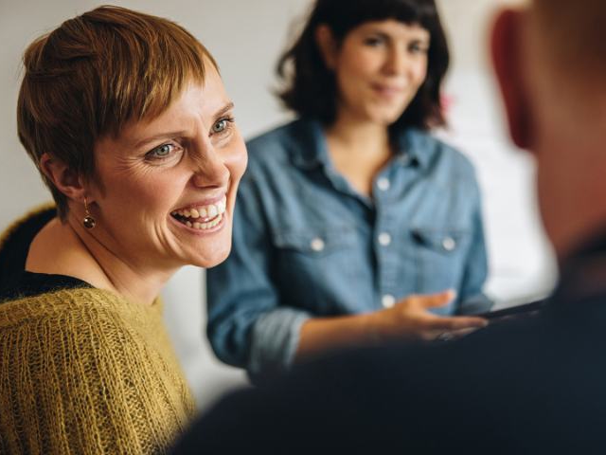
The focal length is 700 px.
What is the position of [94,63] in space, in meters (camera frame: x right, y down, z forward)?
(-0.22, -0.17, 0.74)

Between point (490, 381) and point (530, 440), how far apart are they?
34mm

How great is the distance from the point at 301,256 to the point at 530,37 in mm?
907

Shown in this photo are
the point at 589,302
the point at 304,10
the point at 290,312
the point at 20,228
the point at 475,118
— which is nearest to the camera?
the point at 589,302

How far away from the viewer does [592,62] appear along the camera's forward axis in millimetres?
346

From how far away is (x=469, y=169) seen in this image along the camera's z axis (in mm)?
1470

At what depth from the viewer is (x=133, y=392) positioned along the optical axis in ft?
2.41

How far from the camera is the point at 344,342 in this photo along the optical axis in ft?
3.75

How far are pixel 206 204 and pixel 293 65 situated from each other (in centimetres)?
65

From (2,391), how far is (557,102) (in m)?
0.63

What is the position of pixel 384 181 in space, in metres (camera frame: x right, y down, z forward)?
(0.16, -0.09, 1.35)

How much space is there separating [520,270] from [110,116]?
183 centimetres

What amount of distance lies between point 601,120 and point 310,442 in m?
0.22

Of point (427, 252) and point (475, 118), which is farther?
point (475, 118)

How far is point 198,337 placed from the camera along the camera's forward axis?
176cm

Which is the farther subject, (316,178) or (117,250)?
(316,178)

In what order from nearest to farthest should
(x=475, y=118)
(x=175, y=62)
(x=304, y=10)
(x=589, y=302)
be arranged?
(x=589, y=302) → (x=175, y=62) → (x=304, y=10) → (x=475, y=118)

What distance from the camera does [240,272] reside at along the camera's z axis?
4.10ft

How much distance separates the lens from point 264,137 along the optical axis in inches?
52.4

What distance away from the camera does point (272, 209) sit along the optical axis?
1.28 meters

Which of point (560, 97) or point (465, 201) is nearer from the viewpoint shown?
point (560, 97)

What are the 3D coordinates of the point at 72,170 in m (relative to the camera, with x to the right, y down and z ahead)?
(-0.26, -0.07, 0.81)

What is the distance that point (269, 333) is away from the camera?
1206 millimetres
